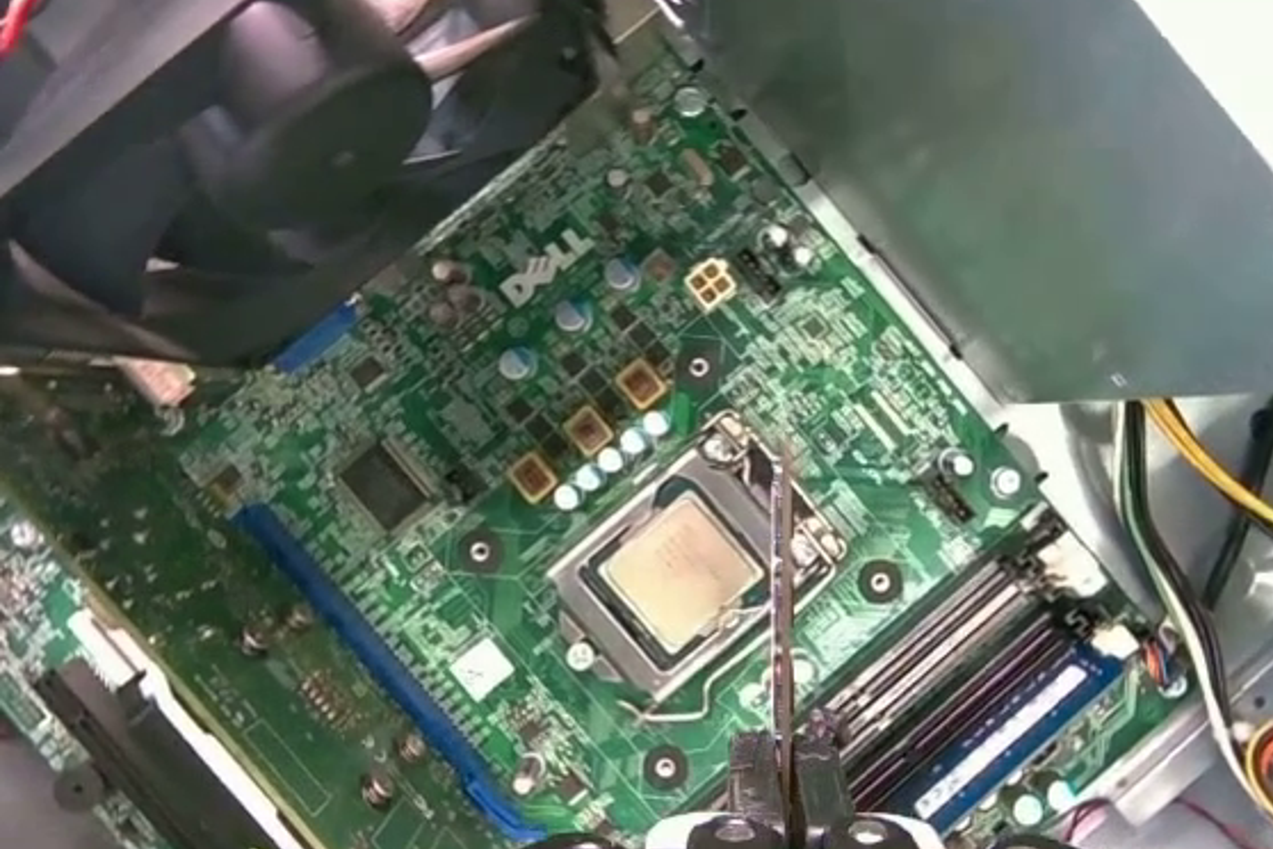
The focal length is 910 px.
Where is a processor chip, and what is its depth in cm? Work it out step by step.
Pixel: (680, 569)
Edge pixels: (635, 613), (726, 530)
Size in pixels = √((726 - 635)² + (613 - 530)²) = 123 px
Actual size ≈ 3.2 cm
Distance = focal length · actual size / size in pixels = 910 · 3.2 / 123 = 23.7 cm
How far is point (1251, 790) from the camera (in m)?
0.233
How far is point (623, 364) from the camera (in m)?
0.239
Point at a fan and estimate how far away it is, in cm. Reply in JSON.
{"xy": [302, 85], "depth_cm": 12.3}
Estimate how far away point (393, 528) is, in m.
0.235
